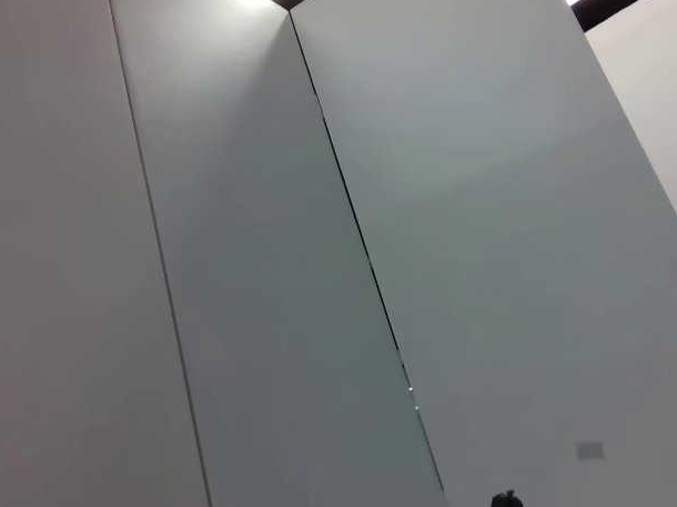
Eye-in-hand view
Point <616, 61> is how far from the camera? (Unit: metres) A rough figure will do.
3.22 m.
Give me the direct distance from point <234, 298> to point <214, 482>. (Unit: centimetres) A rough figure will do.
~21 cm
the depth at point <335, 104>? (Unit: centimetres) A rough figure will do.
118 cm or so.
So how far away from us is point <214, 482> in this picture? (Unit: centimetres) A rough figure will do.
Somewhere near 61 cm.
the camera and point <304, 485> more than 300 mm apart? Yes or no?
yes
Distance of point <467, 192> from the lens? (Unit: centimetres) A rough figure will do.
The camera is 101 cm from point <467, 192>.
